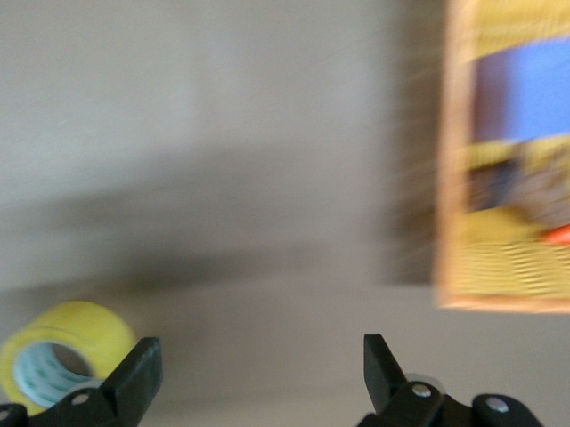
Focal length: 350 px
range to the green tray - green tray not visible
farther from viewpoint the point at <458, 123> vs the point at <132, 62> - the point at <132, 62>
